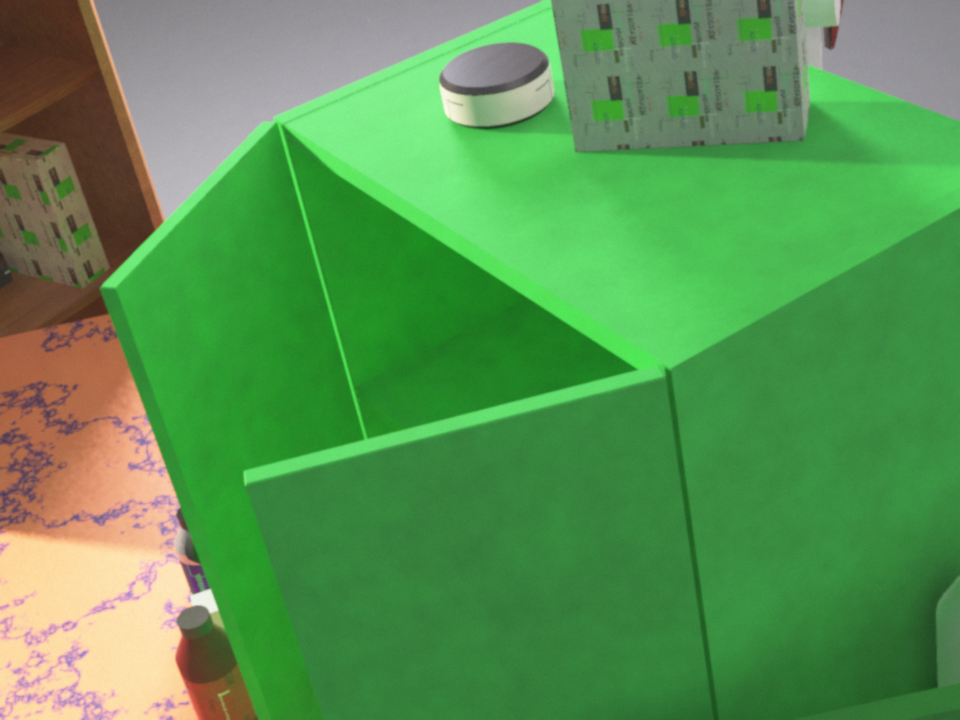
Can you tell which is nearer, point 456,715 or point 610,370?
point 456,715

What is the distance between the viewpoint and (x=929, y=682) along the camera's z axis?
120.5 centimetres

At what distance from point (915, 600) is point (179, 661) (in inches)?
25.81

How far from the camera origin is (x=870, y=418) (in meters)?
1.036

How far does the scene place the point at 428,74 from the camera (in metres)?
1.311

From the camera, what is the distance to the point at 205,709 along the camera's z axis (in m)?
1.458

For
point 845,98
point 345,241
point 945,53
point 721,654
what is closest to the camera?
point 721,654

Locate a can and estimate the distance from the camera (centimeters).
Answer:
(496, 85), 118.7 centimeters

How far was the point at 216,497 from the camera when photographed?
4.090 feet

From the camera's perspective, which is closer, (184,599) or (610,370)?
(610,370)

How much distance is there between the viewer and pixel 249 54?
4633 millimetres

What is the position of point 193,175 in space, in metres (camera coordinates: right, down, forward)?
(-0.719, -0.463, 4.043)

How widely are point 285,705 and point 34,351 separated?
3.032ft

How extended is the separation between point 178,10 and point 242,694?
12.800ft

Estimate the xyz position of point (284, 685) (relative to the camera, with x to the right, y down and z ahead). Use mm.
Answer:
(-166, 276, 1366)

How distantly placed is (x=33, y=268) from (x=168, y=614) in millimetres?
932

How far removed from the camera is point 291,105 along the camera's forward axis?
14.065ft

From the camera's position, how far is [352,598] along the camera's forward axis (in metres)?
0.956
